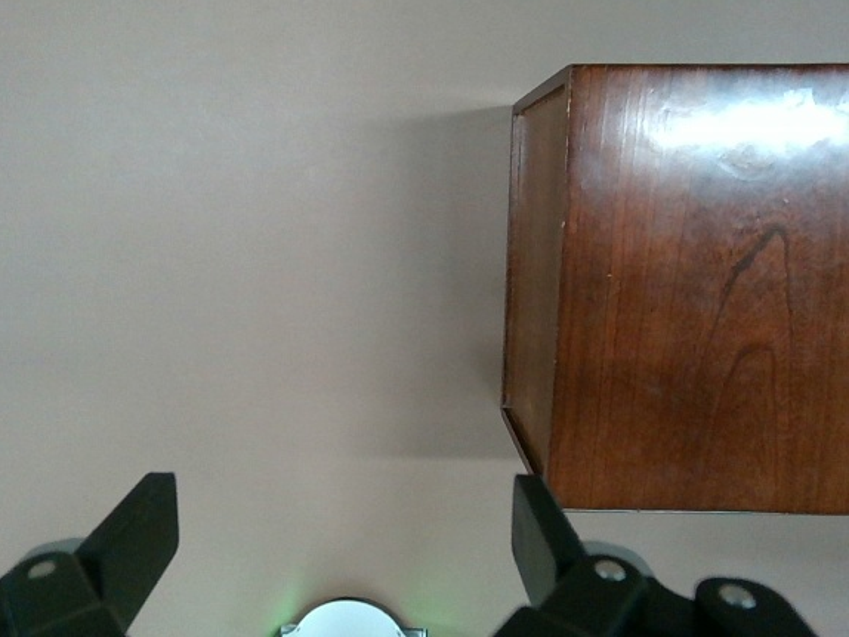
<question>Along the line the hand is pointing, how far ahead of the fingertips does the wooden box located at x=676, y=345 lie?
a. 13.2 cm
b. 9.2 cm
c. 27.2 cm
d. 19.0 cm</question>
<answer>c</answer>
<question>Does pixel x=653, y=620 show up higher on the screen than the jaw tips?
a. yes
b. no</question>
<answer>b</answer>
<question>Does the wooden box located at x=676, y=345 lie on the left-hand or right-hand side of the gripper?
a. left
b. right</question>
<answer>b</answer>
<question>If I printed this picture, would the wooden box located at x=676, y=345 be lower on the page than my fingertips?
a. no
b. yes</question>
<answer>a</answer>
